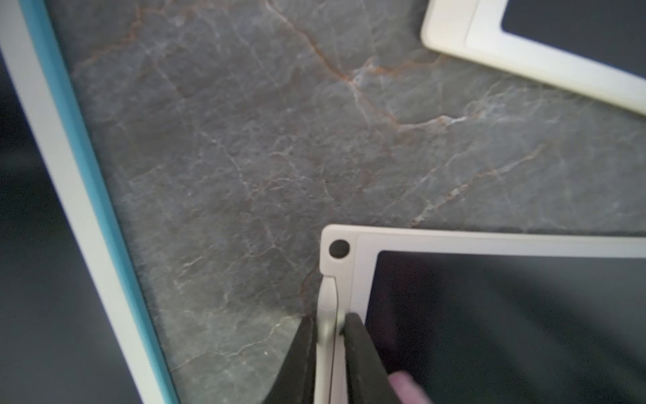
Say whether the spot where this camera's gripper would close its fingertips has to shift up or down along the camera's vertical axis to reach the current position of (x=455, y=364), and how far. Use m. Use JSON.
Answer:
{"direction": "down", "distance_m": 0.024}

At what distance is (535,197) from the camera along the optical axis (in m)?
0.087

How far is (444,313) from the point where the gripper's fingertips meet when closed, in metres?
0.053

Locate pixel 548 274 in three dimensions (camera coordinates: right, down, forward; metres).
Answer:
(0.095, 0.030, 0.096)

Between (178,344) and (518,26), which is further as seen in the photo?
(178,344)

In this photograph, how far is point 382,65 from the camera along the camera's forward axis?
0.071 metres

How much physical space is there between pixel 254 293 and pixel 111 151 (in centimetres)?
6.8

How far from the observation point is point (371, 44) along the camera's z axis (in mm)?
69

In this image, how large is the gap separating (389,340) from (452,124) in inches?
3.42

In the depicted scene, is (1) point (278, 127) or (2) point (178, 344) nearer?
(1) point (278, 127)

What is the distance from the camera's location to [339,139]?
0.253ft

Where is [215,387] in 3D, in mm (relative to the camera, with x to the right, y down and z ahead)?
(-51, 83, 107)

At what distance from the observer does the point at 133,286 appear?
0.285ft

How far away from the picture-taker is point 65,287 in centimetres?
8.5

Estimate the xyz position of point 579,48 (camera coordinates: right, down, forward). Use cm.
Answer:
(8.1, -4.5, 7.2)

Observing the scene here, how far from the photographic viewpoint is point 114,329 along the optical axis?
90 millimetres

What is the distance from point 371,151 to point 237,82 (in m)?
0.048

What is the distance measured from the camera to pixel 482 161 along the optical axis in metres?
0.082

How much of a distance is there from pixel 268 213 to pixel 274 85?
4.1 cm

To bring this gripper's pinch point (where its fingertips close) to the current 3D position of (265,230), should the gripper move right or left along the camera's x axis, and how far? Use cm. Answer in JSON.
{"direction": "left", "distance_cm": 2.2}

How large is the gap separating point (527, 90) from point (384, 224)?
0.208 feet

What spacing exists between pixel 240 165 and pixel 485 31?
0.086 metres

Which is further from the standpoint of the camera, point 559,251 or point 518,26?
point 559,251

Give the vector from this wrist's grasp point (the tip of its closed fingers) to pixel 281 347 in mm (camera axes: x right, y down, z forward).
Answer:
(-19, 12, 7)

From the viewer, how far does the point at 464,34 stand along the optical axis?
68 millimetres
